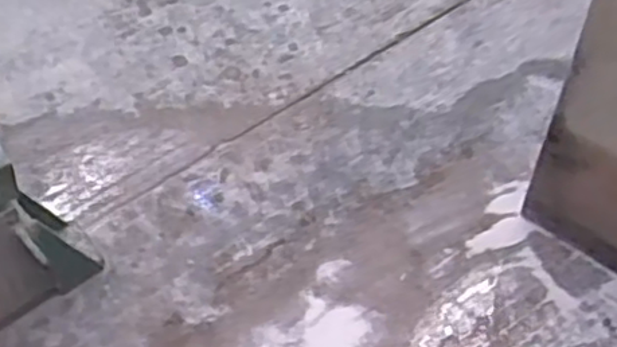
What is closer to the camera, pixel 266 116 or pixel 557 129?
pixel 557 129

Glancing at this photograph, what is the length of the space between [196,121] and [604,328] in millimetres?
798

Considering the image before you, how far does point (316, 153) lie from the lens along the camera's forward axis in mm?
1505

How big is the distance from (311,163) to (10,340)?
1.998ft

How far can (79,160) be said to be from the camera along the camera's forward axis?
1513 millimetres

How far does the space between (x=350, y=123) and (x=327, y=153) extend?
0.08m

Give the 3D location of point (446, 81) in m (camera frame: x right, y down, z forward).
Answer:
(0.262, -0.175, 1.599)

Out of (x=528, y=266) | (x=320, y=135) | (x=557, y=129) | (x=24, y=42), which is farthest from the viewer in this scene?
(x=24, y=42)

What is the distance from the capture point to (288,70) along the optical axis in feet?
5.34

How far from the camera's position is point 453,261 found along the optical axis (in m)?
1.36

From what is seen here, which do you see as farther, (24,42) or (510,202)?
(24,42)

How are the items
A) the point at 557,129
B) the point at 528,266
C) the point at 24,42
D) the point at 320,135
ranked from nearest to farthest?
1. the point at 557,129
2. the point at 528,266
3. the point at 320,135
4. the point at 24,42

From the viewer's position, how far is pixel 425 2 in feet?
5.66

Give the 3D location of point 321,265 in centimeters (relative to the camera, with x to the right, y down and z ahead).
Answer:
(2.2, 15.4, 135.7)

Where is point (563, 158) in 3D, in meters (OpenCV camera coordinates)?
(0.376, -0.021, 1.251)

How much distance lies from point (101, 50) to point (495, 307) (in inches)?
36.86

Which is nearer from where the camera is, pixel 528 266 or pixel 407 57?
pixel 528 266

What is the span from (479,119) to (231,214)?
1.651ft

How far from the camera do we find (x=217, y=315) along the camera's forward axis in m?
1.30

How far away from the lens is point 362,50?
5.446 ft

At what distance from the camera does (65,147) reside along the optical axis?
1.53 m

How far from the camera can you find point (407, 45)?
5.475 ft

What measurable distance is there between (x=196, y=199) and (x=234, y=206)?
0.232 ft
